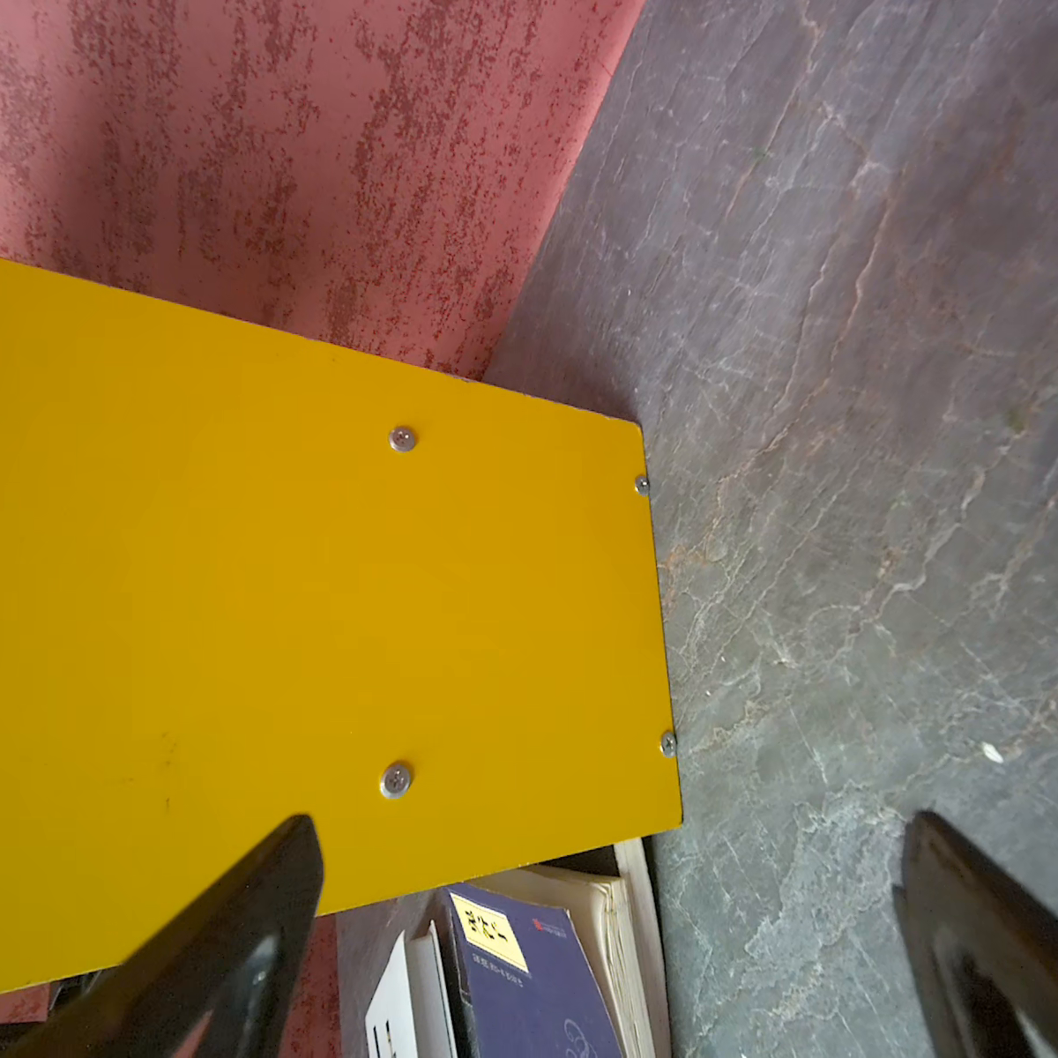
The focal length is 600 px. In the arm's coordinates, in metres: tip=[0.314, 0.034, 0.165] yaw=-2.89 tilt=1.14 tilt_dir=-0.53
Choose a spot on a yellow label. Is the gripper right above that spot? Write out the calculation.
Yellow label: pixel (485, 923)
Going straight down, the gripper lands at: (1029, 764)
Gap right in the image ≈ -0.282 m
Gap up in the image ≈ -0.111 m
Image right, in the arm's axes = (cos(yaw), sin(yaw)) = (cos(-2.89), sin(-2.89)) = (-0.969, -0.249)
Image up, in the arm's axes = (-sin(yaw), cos(yaw)) = (0.249, -0.969)
Move = gap right · image right + gap up · image up = -0.282 · (-0.969, -0.249) + (-0.111) · (0.249, -0.969) = (0.246, 0.178) m
Target = tip + move = (0.314, 0.034) + (0.246, 0.178) = (0.560, 0.212) m
Length of the move = √(0.246² + 0.178²) = 0.304 m
Lined up (within 0.02 m)? 0.304 ≥ 0.02, so no
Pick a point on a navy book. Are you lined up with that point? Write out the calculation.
Navy book: pixel (532, 1008)
Going straight down, the gripper lands at: (1029, 764)
Gap right in the image ≈ -0.240 m
Gap up in the image ≈ -0.140 m
Image right, in the arm's axes = (cos(yaw), sin(yaw)) = (cos(-2.89), sin(-2.89)) = (-0.969, -0.249)
Image up, in the arm's axes = (-sin(yaw), cos(yaw)) = (0.249, -0.969)
Move = gap right · image right + gap up · image up = -0.240 · (-0.969, -0.249) + (-0.140) · (0.249, -0.969) = (0.198, 0.195) m
Target = tip + move = (0.314, 0.034) + (0.198, 0.195) = (0.512, 0.229) m
Length of the move = √(0.198² + 0.195²) = 0.278 m
Lined up (within 0.02 m)? 0.278 ≥ 0.02, so no
